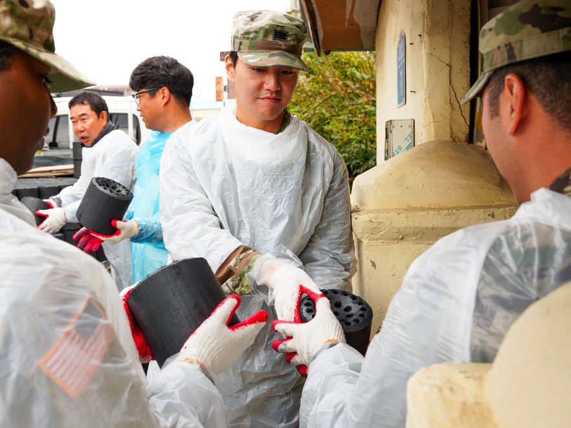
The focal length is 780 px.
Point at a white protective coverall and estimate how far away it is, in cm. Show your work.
Location: (115, 169)
Endpoints: (104, 136), (118, 288)
Size in pixels = √((118 − 104)² + (288 − 136)²) = 153 px
Physical size ≈ 62.0 cm
Depth = focal length × physical size / size in pixels = 780 × 62.0 / 153 = 316.1 cm
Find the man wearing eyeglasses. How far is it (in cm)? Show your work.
Location: (164, 121)
Endpoints: (143, 360), (169, 58)
Size in pixels = √((169 − 143)² + (360 − 58)²) = 303 px
Physical size ≈ 107.3 cm
Depth = focal length × physical size / size in pixels = 780 × 107.3 / 303 = 276.2 cm
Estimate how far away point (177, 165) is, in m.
2.006
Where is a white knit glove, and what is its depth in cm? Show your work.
Location: (222, 337)
Endpoints: (190, 360), (262, 310)
Size in pixels = √((262 − 190)² + (360 − 310)²) = 88 px
Physical size ≈ 17.9 cm
Depth = focal length × physical size / size in pixels = 780 × 17.9 / 88 = 158.7 cm
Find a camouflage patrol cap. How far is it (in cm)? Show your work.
Location: (269, 39)
Endpoints: (232, 29), (302, 47)
Size in pixels = √((302 − 232)² + (47 − 29)²) = 72 px
Physical size ≈ 18.2 cm
Depth = focal length × physical size / size in pixels = 780 × 18.2 / 72 = 197.2 cm
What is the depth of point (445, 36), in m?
2.227
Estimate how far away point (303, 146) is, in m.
2.003
